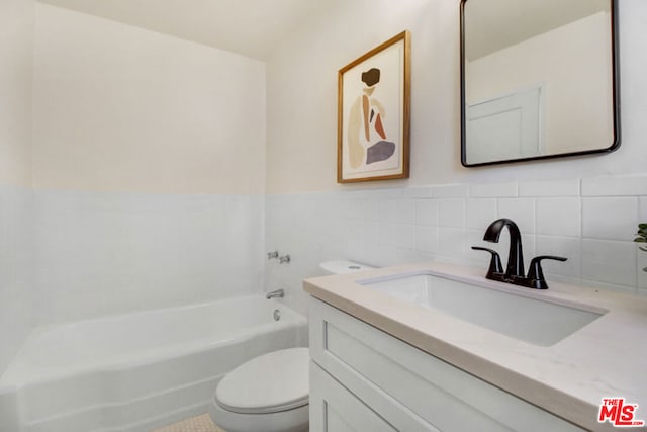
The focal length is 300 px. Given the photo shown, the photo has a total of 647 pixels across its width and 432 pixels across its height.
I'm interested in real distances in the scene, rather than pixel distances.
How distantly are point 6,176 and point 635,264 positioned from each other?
7.92ft

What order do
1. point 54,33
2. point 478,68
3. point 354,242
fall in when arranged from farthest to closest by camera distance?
point 54,33 > point 354,242 > point 478,68

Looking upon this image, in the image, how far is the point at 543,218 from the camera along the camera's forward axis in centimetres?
86

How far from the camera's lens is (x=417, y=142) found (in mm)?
1257

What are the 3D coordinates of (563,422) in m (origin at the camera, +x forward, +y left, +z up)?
(0.35, -0.29, -0.25)

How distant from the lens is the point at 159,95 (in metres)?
2.18

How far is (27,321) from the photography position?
1.71 m

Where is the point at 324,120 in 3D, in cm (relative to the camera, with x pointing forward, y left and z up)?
(185, 0, 59)

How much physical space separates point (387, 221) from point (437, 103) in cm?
53

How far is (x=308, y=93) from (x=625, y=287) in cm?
182

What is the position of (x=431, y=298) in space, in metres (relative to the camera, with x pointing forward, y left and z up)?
(1.01, -0.37, -0.28)

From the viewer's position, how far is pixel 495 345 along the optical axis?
18.1 inches

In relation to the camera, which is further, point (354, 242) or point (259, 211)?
point (259, 211)

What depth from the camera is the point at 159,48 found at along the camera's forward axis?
2178 millimetres

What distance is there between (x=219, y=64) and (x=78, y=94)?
3.29 ft

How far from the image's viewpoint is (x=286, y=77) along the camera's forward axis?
2.27 m

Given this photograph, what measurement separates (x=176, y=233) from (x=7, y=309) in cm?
98

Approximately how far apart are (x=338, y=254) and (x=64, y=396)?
148cm

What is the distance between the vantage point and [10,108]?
1.50 m

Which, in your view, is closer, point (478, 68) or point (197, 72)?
point (478, 68)

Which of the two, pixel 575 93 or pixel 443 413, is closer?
pixel 443 413

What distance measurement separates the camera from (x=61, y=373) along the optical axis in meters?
1.38

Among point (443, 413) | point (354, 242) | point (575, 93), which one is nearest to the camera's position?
point (443, 413)
